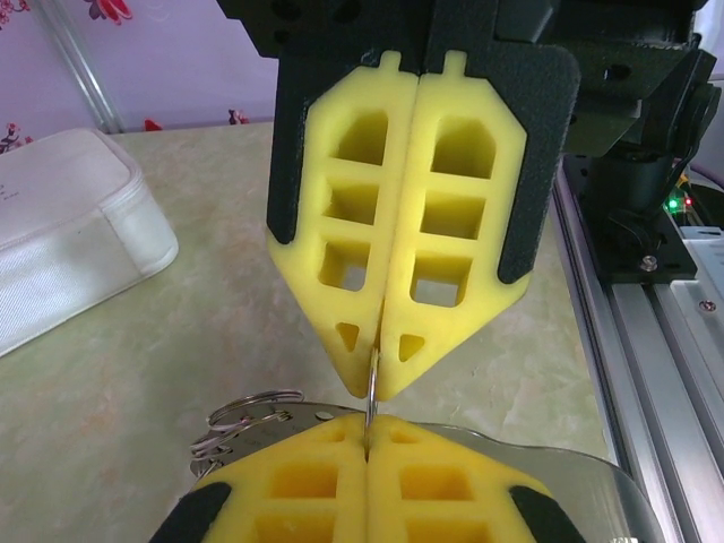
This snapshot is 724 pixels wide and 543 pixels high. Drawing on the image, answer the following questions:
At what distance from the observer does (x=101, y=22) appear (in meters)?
0.701

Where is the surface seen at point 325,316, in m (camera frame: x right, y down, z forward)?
(-0.007, 0.009, 0.089)

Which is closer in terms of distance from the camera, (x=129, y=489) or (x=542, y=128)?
(x=542, y=128)

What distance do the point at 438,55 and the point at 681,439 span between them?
0.941ft

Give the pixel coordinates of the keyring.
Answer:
(371,379)

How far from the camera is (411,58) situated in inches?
3.06

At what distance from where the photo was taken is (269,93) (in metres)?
0.737

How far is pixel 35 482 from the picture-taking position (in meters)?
0.295

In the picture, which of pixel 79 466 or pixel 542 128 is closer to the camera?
pixel 542 128

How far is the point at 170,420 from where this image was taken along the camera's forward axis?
316mm

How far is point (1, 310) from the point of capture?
37.1 centimetres

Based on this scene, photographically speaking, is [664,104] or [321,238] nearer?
[321,238]

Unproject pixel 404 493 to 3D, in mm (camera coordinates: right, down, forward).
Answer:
(7, 35, 69)

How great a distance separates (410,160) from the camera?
0.079 meters

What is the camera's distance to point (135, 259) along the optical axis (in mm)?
427

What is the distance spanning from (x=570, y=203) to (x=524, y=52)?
1.311ft

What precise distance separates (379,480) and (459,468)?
0.014 meters

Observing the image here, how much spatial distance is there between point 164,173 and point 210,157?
0.068 m
